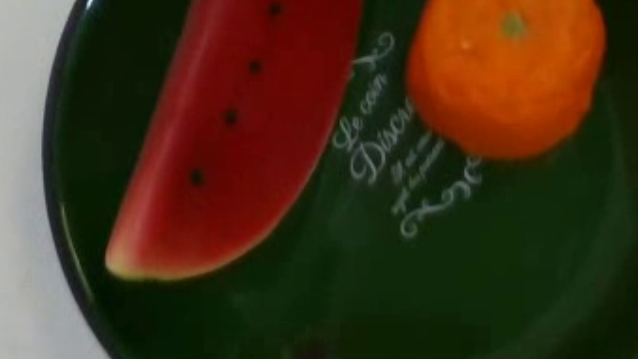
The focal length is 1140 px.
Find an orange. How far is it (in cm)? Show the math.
Location: (504, 55)
Opposite edges: (418, 28), (595, 83)
Size in pixels = √((595 - 418)² + (83 - 28)²) = 185 px
True size ≈ 5.7 cm
Distance from the camera = focal length × true size / size in pixels = 1140 × 5.7 / 185 = 35.1 cm
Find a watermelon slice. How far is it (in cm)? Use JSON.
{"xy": [250, 40], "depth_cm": 33.8}
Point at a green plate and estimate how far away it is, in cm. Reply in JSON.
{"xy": [557, 284], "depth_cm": 36.9}
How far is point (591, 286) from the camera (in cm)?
36.5
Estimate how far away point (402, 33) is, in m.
0.39
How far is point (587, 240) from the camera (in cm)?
37.0
